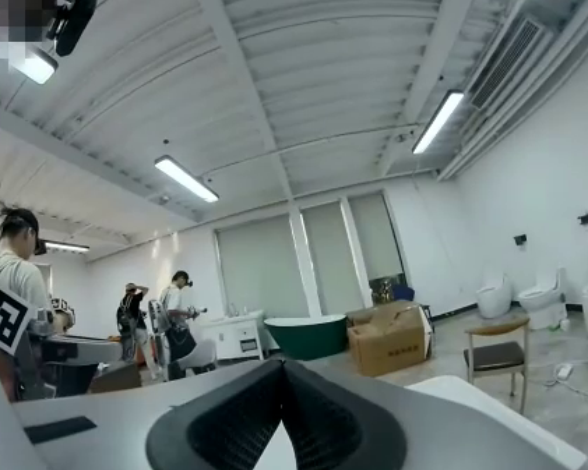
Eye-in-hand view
* **estimated depth of the point at (x=281, y=81):** 6.0 ft
* **the point at (x=212, y=101) depth estimate:** 6.0 ft
* **camera distance the point at (x=352, y=155) minus the point at (x=201, y=96):** 5.4 ft
* **distant one of the point at (x=116, y=168), the point at (x=330, y=331):** the point at (x=330, y=331)
* **distance camera to the point at (x=164, y=282):** 13.9 ft
* **est. distance the point at (x=330, y=331) to the point at (x=212, y=101):** 10.8 ft
* **measured distance the point at (x=352, y=155) to the point at (x=281, y=81):** 6.2 ft
